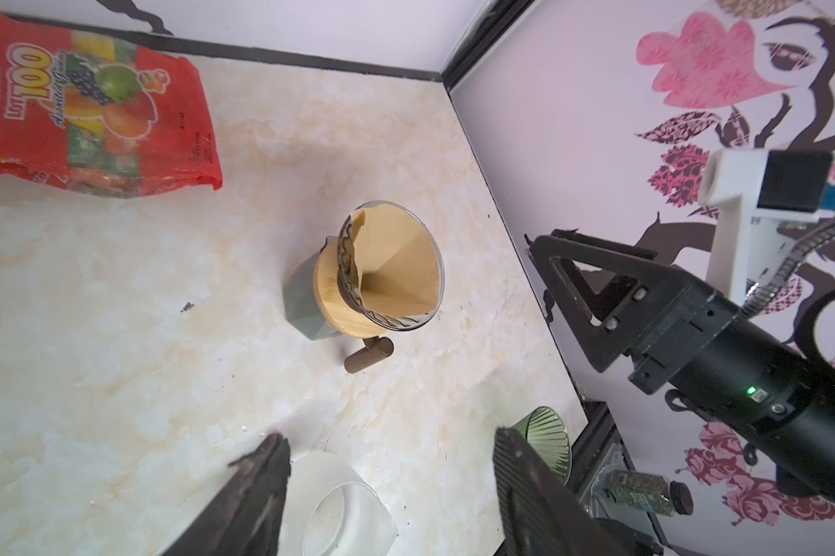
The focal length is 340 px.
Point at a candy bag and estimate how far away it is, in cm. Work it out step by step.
Pixel: (79, 112)
Edge pixels: (75, 190), (104, 36)
Span in the image = √((104 − 75)² + (190 − 36)²) = 157 px
Actual span ≈ 14.5 cm
Distance = focal length × actual span / span in the image = 340 × 14.5 / 157 = 31.4 cm
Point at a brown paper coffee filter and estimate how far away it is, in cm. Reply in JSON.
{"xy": [396, 259], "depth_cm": 33.7}
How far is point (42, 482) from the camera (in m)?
0.254
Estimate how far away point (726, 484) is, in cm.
56.8
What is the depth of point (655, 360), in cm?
19.5
